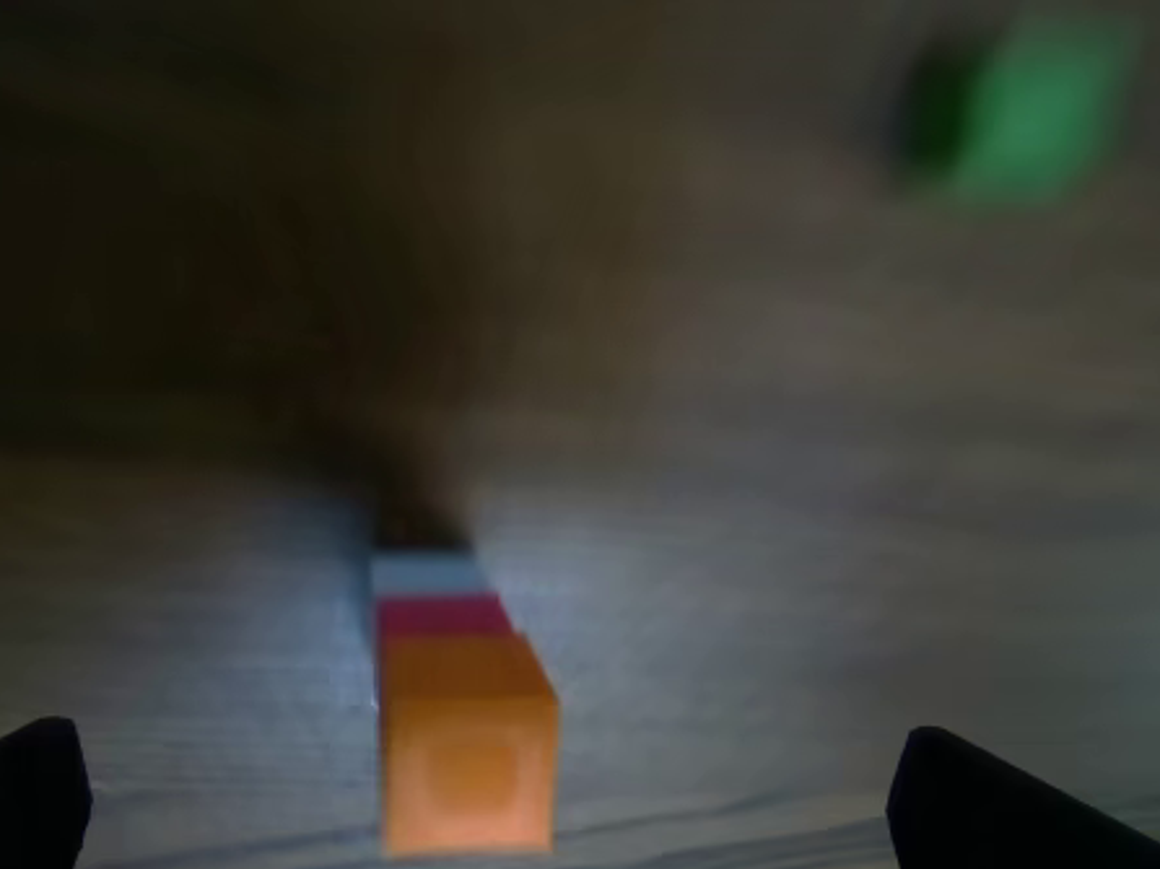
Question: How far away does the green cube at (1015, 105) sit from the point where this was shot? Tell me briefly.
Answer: It's 18.0 centimetres away.

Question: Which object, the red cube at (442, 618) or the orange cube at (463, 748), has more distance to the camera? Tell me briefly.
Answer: The red cube, it's more distant.

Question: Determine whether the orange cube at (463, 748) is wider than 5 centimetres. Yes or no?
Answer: No.

